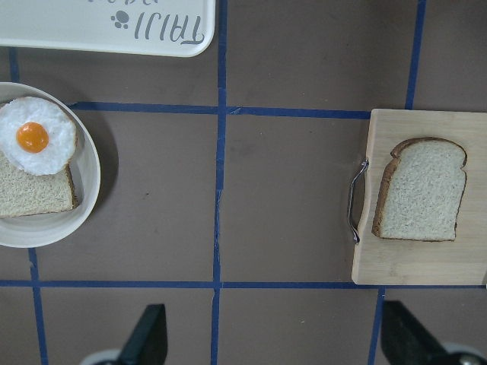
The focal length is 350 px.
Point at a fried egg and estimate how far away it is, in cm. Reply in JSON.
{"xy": [38, 133], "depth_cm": 40.1}
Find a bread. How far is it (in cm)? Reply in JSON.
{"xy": [423, 182], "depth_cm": 44.4}
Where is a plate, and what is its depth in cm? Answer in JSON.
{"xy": [39, 230], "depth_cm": 44.4}
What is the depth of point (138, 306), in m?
0.49
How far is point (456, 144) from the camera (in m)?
0.43
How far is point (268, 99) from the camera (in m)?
0.44
